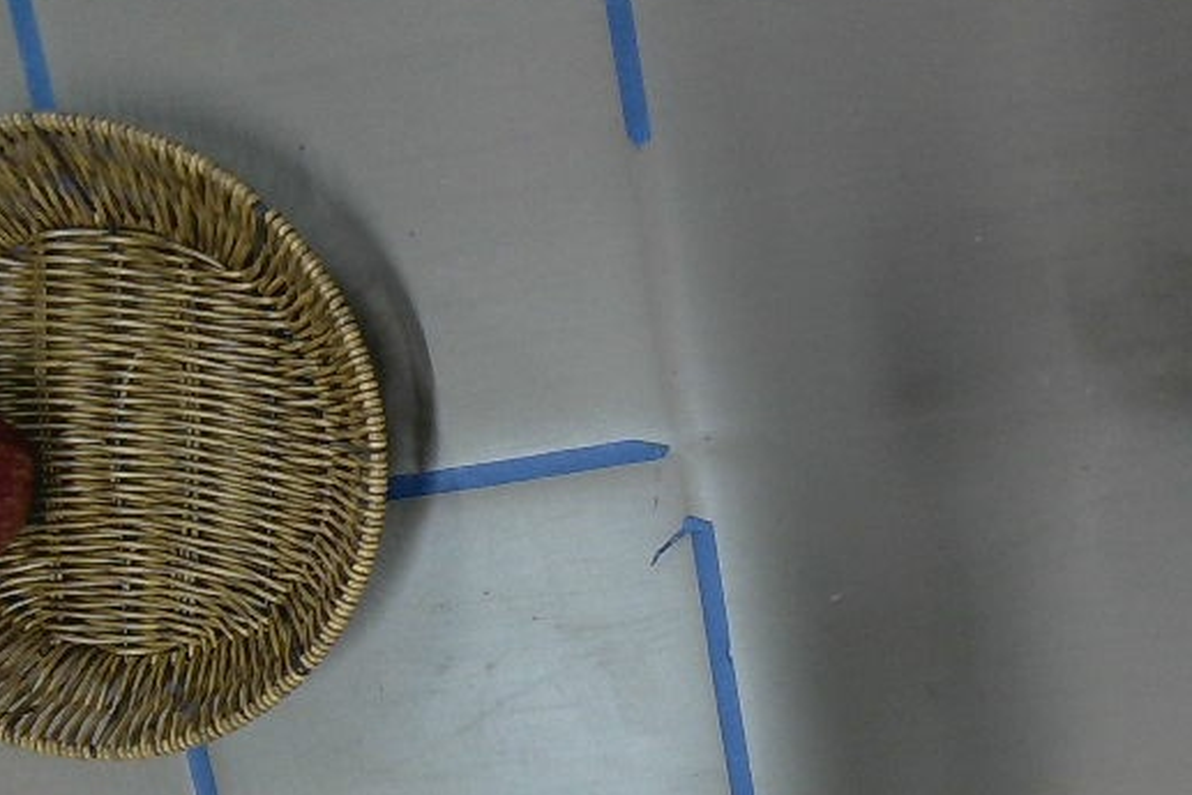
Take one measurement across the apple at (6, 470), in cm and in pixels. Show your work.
Physical span: about 5.0 cm
Edges: (6, 422), (6, 547)
Apparent span = 547 - 422 = 125 px
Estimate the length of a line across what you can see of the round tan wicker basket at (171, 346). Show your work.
Physical span: about 23.3 cm
Edges: (183, 148), (183, 747)
Apparent span = 747 - 148 = 599 px
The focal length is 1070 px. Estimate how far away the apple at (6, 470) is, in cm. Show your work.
Distance from the camera = focal length * physical span / apparent span = 1070 * 5.0 / 125 = 42.8 cm
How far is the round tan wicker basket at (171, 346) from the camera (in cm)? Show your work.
Distance from the camera = focal length * physical span / apparent span = 1070 * 23.3 / 599 = 41.6 cm
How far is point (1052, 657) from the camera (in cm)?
45.0
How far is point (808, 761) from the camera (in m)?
0.46
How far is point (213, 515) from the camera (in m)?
0.45
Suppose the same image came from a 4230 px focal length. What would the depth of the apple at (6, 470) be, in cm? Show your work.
Distance from the camera = focal length * physical span / apparent span = 4230 * 5.0 / 125 = 169.2 cm
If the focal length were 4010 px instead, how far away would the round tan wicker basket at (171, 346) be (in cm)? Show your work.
Distance from the camera = focal length * physical span / apparent span = 4010 * 23.3 / 599 = 156.0 cm
